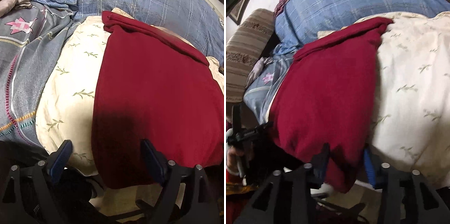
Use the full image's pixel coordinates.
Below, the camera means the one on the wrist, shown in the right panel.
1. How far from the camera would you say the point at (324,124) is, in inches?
5.5 in
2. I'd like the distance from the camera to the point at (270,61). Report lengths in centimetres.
51.2 cm
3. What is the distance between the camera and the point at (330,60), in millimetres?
197 mm
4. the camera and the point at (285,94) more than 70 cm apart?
no
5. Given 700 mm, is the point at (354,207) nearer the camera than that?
yes
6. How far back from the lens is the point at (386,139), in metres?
0.104 m
